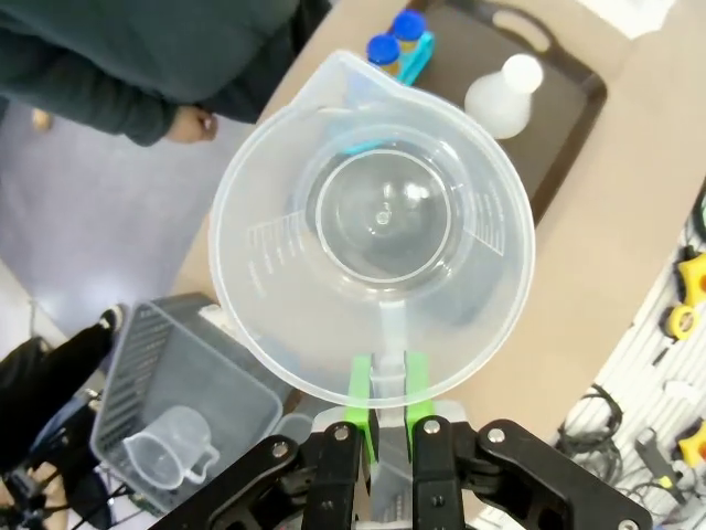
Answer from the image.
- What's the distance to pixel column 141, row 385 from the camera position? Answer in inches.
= 22.1
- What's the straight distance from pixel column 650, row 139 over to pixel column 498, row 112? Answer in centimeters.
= 26.5
